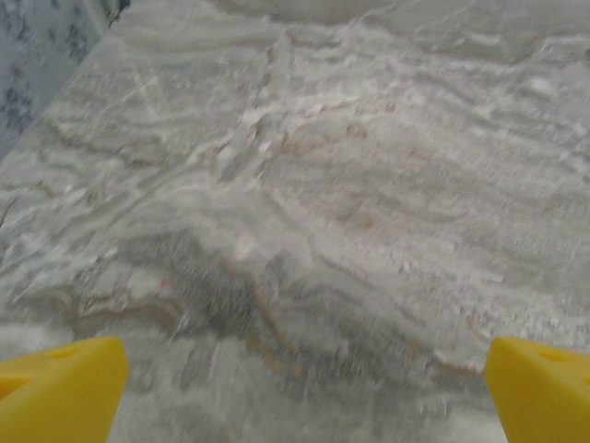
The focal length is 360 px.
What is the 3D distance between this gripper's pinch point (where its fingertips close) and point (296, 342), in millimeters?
72

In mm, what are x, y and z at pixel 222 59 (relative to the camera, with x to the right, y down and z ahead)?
(-64, -135, 300)

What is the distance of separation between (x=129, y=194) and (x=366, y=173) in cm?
14.4

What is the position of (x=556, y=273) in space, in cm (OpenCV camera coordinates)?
(12.5, 2.5, 17.3)

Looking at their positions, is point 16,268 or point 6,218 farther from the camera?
point 6,218

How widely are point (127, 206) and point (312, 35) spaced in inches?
8.47

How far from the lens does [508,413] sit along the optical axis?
84mm

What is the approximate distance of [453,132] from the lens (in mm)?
234

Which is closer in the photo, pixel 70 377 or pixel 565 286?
pixel 70 377

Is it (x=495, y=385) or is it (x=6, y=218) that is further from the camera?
(x=6, y=218)

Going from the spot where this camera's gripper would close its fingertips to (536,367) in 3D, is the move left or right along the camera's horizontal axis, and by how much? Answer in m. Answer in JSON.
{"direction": "right", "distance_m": 0.047}

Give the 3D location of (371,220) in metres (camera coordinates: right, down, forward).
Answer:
(0.039, -0.001, 0.198)

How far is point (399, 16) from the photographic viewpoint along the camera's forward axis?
326mm

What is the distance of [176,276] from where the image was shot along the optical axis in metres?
0.185

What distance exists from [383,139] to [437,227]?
0.072 meters

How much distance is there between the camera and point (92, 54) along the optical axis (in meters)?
0.318

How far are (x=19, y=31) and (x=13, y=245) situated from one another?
0.242 meters

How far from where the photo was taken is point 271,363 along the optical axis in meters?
0.158

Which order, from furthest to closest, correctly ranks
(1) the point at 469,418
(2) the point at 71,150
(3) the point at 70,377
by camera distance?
(2) the point at 71,150, (1) the point at 469,418, (3) the point at 70,377

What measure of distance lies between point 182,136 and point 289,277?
0.132m

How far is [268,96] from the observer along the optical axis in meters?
0.267

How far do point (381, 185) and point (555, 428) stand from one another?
0.155 m

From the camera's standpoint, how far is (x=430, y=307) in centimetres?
16.8

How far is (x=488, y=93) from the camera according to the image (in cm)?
25.4

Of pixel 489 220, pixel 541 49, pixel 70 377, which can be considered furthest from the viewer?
pixel 541 49

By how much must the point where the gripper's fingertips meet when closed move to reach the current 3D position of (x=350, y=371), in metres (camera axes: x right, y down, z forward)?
(0.021, 0.029, 0.061)

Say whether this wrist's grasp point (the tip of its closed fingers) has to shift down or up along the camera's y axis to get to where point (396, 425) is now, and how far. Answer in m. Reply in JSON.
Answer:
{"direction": "down", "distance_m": 0.045}
